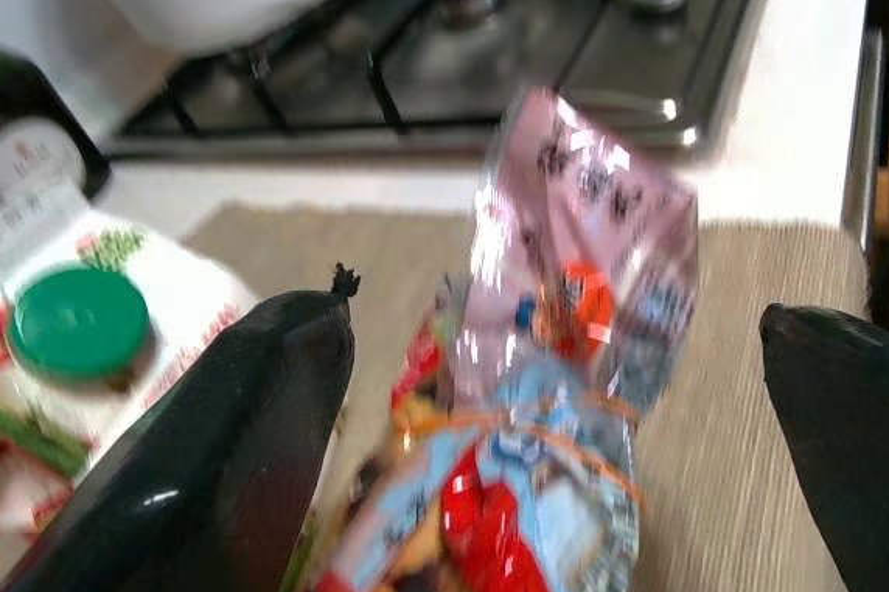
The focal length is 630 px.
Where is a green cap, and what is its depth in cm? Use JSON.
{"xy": [80, 322], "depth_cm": 14.4}
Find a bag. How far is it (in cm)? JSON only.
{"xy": [568, 400], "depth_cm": 14.4}
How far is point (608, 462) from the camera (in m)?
0.143
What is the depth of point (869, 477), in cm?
7.2
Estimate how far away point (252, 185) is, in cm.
37.7
